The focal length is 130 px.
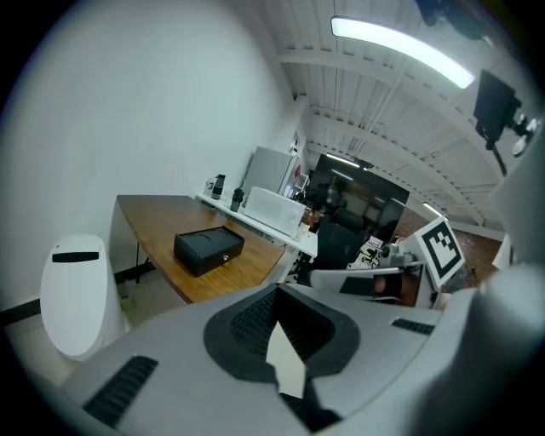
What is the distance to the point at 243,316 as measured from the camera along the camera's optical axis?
6.2 cm

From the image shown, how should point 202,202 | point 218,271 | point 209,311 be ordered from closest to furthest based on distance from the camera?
point 209,311
point 218,271
point 202,202

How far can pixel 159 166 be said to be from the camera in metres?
0.696

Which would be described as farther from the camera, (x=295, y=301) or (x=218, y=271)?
(x=218, y=271)

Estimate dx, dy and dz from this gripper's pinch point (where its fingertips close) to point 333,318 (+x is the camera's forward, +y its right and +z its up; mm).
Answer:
(-58, 21, 4)

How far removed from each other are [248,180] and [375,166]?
3.931 metres

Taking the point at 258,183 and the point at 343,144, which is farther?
the point at 343,144

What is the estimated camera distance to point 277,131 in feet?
6.035

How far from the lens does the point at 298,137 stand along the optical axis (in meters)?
2.183

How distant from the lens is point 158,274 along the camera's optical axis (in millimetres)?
894

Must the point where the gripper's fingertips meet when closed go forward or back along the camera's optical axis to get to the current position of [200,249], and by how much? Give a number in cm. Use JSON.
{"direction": "forward", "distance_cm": 26.3}

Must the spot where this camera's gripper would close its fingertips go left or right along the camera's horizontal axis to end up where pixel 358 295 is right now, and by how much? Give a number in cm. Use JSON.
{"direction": "right", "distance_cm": 8.3}

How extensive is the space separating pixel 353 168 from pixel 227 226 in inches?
59.35

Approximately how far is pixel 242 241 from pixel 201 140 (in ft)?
3.169

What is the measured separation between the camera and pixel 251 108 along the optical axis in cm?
117.3

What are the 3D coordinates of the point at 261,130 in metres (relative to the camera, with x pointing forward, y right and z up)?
(1.512, -0.184, 1.184)

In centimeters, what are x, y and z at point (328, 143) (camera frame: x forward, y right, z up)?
(333.5, 157.3, 225.6)

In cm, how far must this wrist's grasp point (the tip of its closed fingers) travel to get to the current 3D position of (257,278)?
39.5

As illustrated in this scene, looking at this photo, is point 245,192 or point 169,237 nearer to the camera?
point 169,237

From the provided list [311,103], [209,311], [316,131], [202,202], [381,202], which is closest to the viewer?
[209,311]

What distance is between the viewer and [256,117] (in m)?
1.311

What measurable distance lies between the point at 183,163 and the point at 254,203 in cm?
66.5

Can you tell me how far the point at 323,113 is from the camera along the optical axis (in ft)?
7.027

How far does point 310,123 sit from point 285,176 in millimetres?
2046

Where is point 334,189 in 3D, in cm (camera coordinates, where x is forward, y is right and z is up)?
(143.5, 70.4, 36.1)

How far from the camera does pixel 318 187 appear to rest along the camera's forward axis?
4.910 ft

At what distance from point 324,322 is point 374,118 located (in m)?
2.880
